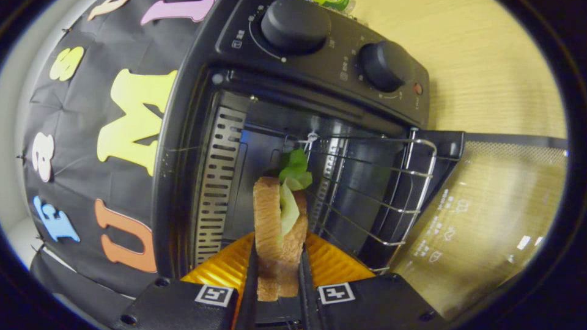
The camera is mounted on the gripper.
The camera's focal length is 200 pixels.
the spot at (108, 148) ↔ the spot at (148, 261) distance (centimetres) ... 49.6
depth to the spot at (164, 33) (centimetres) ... 43.0
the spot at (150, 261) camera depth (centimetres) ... 51.8
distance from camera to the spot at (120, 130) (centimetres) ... 46.2
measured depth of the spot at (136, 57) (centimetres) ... 43.4
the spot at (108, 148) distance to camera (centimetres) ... 45.7
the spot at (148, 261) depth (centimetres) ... 51.5
